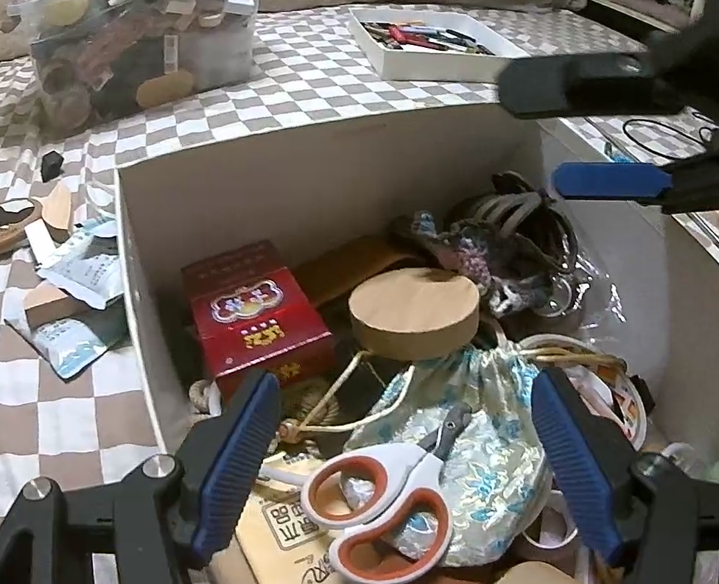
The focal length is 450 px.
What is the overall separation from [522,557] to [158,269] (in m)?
0.23

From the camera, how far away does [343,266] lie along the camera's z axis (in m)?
0.27

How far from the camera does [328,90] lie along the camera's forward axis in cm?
59.1

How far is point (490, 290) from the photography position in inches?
9.92

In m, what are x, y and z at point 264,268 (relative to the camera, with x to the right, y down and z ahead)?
(-0.050, -0.012, 0.237)

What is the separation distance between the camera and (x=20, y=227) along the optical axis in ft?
1.06

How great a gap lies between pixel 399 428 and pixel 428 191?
0.15 metres

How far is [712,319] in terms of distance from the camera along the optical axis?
0.20m

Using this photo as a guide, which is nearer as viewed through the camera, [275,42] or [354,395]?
[354,395]

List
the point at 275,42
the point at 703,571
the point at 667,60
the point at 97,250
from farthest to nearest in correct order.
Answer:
the point at 275,42 > the point at 97,250 > the point at 703,571 > the point at 667,60

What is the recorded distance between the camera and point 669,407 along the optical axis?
0.23m

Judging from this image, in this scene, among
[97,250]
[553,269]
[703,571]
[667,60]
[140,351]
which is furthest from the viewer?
[97,250]

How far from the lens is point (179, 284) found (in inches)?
9.53

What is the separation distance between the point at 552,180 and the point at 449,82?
0.53 m

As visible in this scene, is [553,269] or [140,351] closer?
[140,351]

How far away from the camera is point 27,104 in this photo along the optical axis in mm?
538

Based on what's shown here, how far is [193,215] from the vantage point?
0.718 ft

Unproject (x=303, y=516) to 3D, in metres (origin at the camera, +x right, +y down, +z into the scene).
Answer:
(-0.026, 0.099, 0.182)

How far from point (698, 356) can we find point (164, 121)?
60.0 cm

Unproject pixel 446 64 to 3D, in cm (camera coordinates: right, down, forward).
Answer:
(13.1, -35.6, 63.7)

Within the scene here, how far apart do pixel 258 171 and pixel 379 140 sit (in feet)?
0.23

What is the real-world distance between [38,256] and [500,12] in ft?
4.35

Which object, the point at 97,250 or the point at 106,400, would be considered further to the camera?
the point at 97,250
